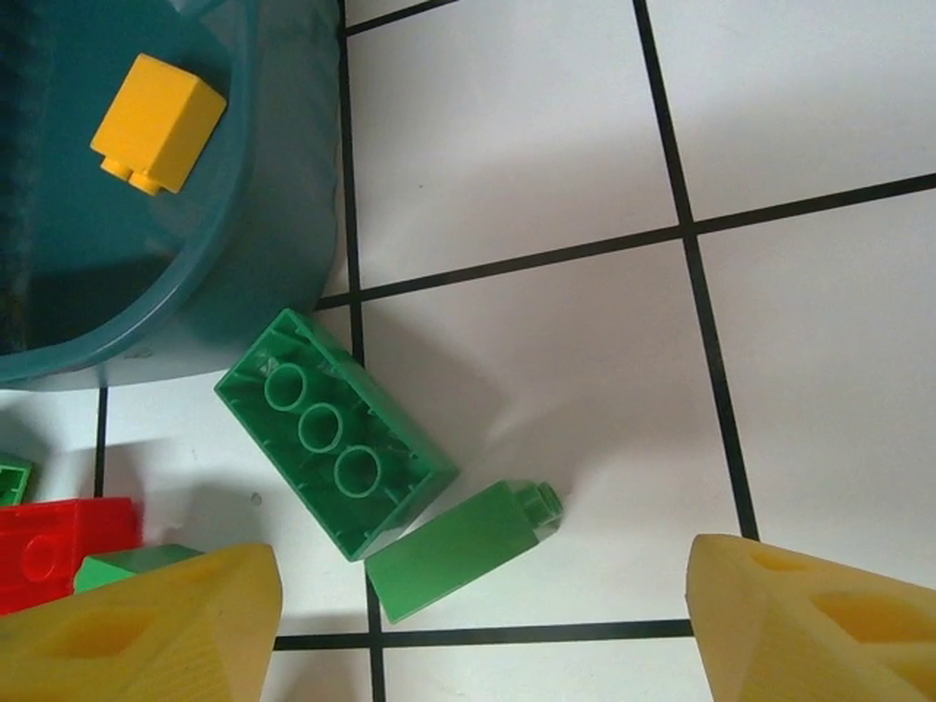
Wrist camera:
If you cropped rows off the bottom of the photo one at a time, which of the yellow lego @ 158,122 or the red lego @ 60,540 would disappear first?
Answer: The red lego.
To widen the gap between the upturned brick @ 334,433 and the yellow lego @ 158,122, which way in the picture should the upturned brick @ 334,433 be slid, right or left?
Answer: Right.
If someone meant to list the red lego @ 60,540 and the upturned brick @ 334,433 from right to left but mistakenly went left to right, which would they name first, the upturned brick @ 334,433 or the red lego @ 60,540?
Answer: The red lego.
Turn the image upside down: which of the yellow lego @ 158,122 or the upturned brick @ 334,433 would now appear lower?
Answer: The yellow lego.
